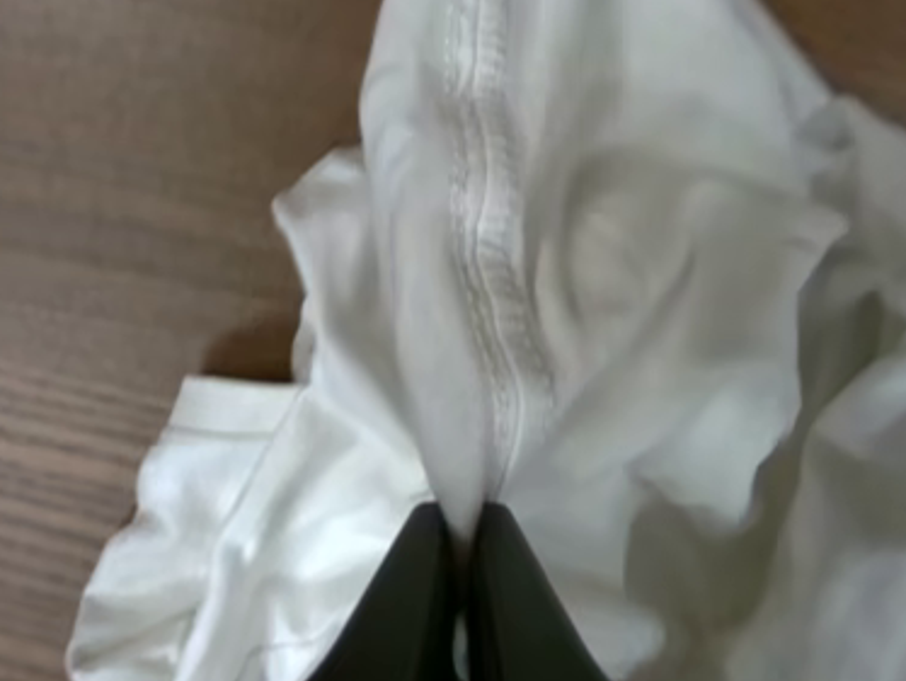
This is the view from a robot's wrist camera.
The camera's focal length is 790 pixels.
**Question:** Let me know the depth of the white cloth located at column 657, row 275. I need it in millimeters.
**Answer:** 194mm

**Question:** Please report the left/right offset of the white cloth located at column 657, row 275 from the gripper. I need it in millimeters.
**Answer:** 47mm right

